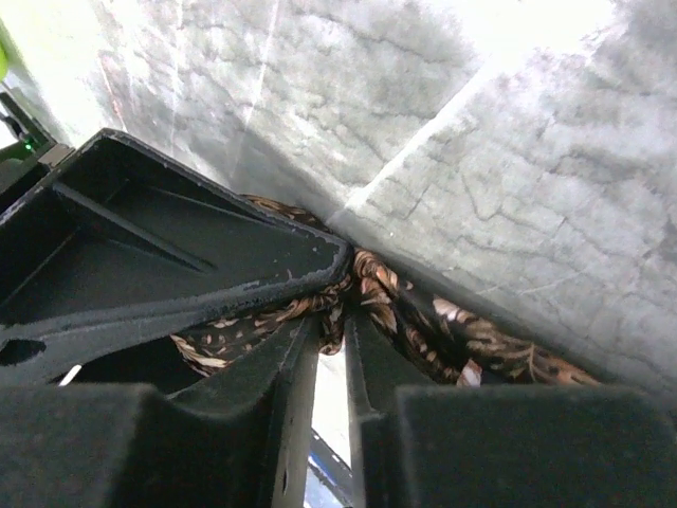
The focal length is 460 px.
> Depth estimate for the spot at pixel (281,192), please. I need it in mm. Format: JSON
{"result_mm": 149}
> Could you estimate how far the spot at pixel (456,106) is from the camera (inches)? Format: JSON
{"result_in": 3.1}
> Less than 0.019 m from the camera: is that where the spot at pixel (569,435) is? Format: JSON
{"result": false}
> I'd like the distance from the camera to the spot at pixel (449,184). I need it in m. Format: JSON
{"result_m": 0.091}
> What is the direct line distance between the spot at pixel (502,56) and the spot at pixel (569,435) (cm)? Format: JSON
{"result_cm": 5.6}
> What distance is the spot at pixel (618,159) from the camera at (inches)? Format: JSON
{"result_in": 2.5}
